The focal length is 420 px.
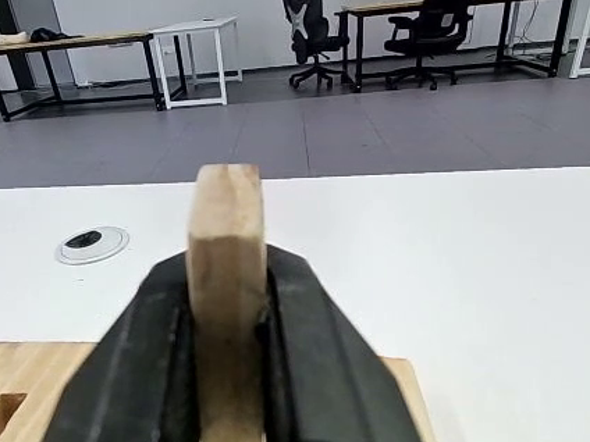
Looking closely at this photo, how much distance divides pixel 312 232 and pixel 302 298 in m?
0.260

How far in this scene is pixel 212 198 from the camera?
0.243ft

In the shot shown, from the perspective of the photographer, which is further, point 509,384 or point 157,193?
point 157,193

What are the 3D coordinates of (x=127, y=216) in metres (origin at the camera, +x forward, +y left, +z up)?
(0.368, 0.152, 0.004)

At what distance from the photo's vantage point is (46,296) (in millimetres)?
279

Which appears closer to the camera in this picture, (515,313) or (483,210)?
(515,313)

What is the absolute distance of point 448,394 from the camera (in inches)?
8.15

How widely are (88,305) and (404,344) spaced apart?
0.197 metres

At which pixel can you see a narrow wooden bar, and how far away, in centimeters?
[228,262], 6.6 centimeters

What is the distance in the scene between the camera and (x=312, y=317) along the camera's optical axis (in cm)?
6.6

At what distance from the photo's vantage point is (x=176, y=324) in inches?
2.54

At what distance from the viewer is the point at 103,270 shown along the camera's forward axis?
0.301m

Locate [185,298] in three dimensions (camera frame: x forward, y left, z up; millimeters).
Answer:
(70, 19, -13)

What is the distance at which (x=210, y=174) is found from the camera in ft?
0.272

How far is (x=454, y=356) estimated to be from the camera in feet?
0.741

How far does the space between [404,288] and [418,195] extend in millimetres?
121

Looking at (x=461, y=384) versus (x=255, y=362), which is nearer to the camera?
(x=255, y=362)
